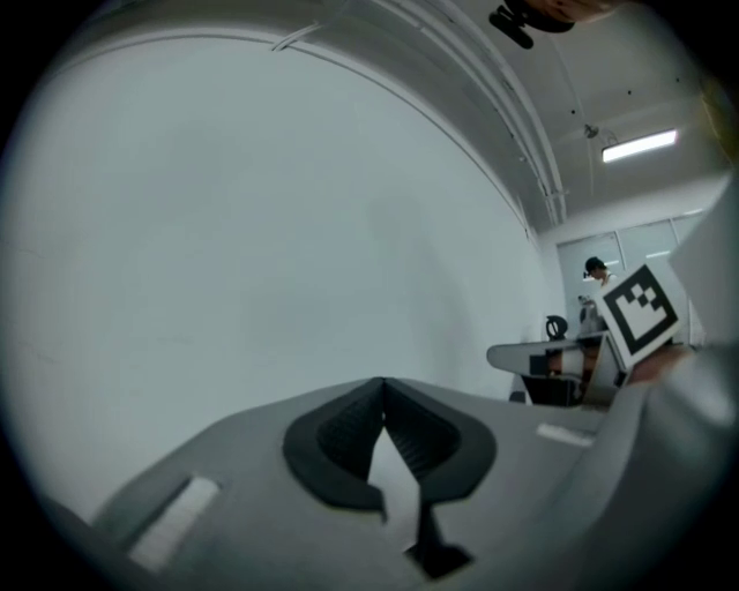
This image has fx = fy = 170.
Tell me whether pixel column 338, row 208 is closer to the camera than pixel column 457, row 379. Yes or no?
Yes.
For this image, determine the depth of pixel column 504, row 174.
That's 45.5 in.
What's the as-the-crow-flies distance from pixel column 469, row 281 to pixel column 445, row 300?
6.3 in or so.
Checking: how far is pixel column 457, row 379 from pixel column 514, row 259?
roughly 33.1 in
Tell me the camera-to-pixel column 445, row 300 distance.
Maybe 18.1 in.
